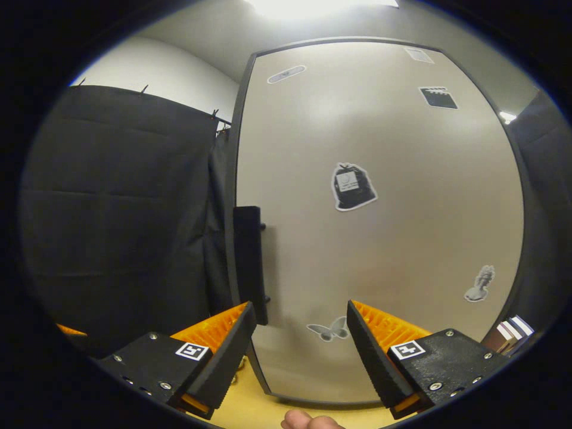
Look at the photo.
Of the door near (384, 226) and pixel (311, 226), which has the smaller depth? The door near (384, 226)
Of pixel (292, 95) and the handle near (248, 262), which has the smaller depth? The handle near (248, 262)
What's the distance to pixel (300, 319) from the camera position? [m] About 0.206 metres
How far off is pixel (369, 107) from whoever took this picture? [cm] About 18.3 centimetres
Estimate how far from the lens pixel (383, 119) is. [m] About 0.177 metres
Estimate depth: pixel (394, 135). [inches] About 6.8 inches
